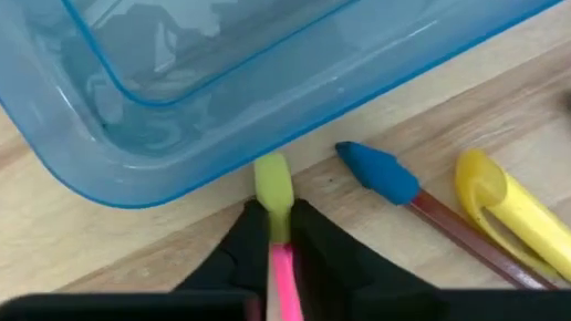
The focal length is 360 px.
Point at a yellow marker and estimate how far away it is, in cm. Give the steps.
Location: (489, 190)
Edges: (503, 246), (542, 203)
Span in pixels = sqrt((542 - 503)^2 + (246 - 203)^2) = 58 px
Actual span ≈ 1.7 cm
Distance from the camera = focal length * actual span / span in pixels = 360 * 1.7 / 58 = 10.6 cm
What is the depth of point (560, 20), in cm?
10.1
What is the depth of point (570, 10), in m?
0.100
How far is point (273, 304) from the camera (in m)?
0.124
